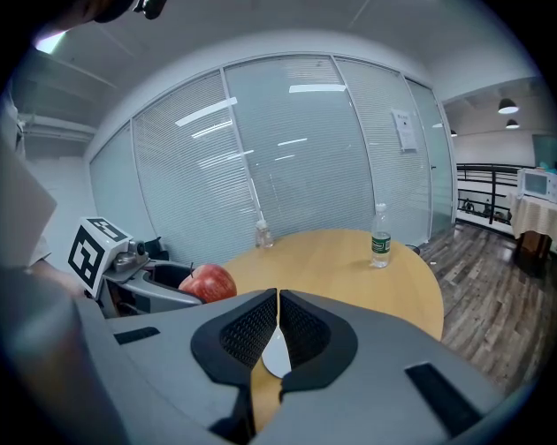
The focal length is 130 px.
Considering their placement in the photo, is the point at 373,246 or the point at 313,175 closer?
the point at 373,246

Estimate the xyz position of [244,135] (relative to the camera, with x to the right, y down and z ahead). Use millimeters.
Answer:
(-268, -685, 925)

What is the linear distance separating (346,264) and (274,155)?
0.896 m

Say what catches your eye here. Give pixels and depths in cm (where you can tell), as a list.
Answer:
- plastic water bottle [379,237]
- red apple [206,283]: 13.5 cm

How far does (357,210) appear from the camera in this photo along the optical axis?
111.2cm

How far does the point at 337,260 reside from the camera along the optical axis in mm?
528

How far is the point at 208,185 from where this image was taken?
0.989 m

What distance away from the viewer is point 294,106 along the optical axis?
2.922ft

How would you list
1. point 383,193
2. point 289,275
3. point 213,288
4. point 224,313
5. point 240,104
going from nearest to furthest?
1. point 224,313
2. point 213,288
3. point 289,275
4. point 240,104
5. point 383,193

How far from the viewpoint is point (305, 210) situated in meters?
1.081

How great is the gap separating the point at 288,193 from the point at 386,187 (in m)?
0.991

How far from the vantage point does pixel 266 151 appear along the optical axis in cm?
96.4

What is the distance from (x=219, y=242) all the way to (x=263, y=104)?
121.3cm

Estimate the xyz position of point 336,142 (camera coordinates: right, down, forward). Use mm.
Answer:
(487, -676, 976)

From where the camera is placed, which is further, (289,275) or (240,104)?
(240,104)

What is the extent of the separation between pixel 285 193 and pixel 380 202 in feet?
3.090

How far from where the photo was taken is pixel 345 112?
0.917 metres

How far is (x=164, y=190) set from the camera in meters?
0.959
